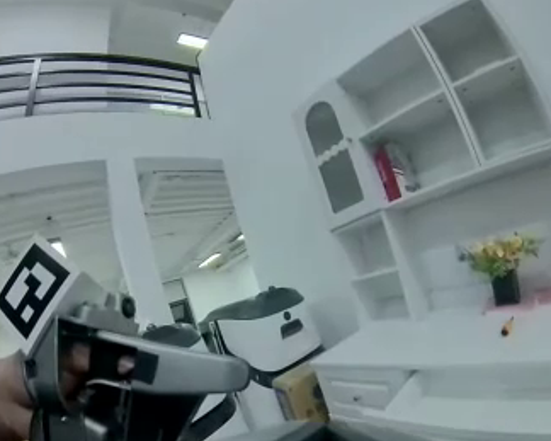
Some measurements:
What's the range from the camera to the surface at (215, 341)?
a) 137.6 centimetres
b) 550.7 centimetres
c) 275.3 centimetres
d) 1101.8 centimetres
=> a)
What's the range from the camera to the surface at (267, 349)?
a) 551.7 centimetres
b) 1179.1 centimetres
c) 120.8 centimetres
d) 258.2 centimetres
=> c)
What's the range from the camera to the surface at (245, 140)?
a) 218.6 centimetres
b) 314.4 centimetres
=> a)
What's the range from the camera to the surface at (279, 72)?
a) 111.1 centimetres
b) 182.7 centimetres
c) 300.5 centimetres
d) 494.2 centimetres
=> b)
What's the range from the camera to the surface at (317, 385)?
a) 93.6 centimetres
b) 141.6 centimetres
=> a)
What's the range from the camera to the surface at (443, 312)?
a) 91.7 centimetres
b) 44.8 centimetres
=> a)
